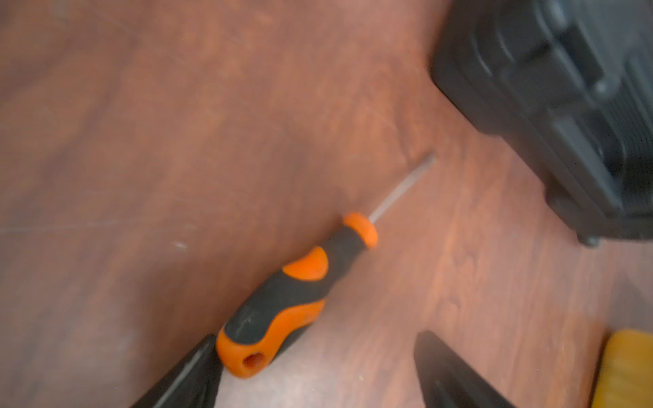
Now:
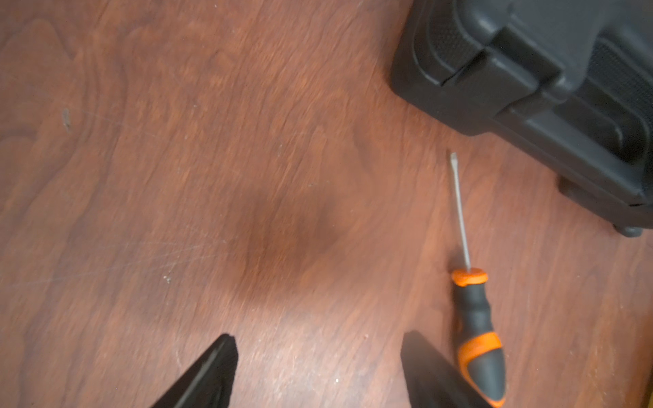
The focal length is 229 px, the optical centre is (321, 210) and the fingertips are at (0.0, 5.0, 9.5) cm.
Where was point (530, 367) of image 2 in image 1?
[519, 363]
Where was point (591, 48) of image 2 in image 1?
[621, 64]
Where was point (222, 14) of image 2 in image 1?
out of view
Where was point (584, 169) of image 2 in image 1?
[583, 178]
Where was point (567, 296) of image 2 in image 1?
[546, 297]
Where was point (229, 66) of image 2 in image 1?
[279, 6]
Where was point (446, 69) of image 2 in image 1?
[506, 56]
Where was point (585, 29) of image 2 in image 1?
[621, 46]
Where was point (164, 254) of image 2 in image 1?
[179, 213]
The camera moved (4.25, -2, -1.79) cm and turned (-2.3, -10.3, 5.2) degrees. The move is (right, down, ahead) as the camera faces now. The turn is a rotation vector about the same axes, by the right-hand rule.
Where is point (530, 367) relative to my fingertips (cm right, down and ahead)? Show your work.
Match in image 1: (519, 363)
Lens distortion: small
With the camera's turn undone = (519, 363) rotated by (2.3, 10.3, -5.2) degrees = (614, 356)
Parallax in x = 614 - 530 = 84 px
Pixels from centre = 614 - 321 = 293 px
Depth = (focal length * move right - pixels from centre * move ahead) / parallax = (229 * 4.25 - 293 * (-1.79)) / 84 = (973.25 - (-524.47)) / 84 = 1497.72 / 84 = 17.8 cm
Right of the camera ~ 16.3 cm
Down from the camera ~ 11.5 cm
From the fingertips = (right, down, depth) - fingertips = (16.3, 11.5, 17.8) - (0.0, 5.0, 9.5) = (16.3, 6.5, 8.3) cm
Is that point where the fingertips would close? no
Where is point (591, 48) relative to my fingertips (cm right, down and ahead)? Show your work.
Match in image 1: (621, 64)
Lens distortion: small
With the camera's turn undone = (621, 64) rotated by (2.3, 10.3, -5.2) degrees = (762, -41)
Parallax in x = 762 - 591 = 171 px
Pixels from centre = 762 - 321 = 441 px
Depth = (focal length * move right - pixels from centre * move ahead) / parallax = (229 * 4.25 - 441 * (-1.79)) / 171 = (973.25 - (-789.39)) / 171 = 1762.64 / 171 = 10.3 cm
Right of the camera ~ 12.2 cm
Down from the camera ~ -6.9 cm
From the fingertips = (right, down, depth) - fingertips = (12.2, -6.9, 10.3) - (0.0, 5.0, 9.5) = (12.2, -11.9, 0.8) cm
Is that point where the fingertips would close? no
